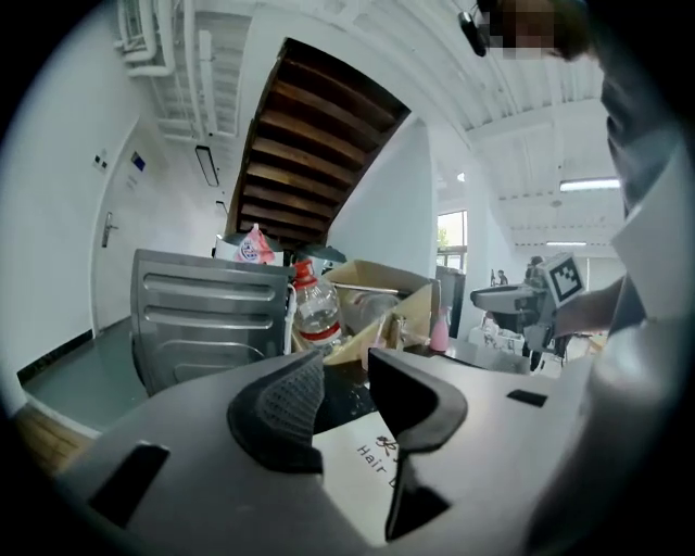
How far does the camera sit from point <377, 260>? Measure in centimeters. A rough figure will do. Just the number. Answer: 160
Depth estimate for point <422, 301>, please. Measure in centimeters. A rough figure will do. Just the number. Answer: 66
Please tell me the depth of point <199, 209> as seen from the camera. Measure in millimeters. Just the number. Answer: 2385
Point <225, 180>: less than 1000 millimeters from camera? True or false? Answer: False
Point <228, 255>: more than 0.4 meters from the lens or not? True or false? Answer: True
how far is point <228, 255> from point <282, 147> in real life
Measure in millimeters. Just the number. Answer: 1202
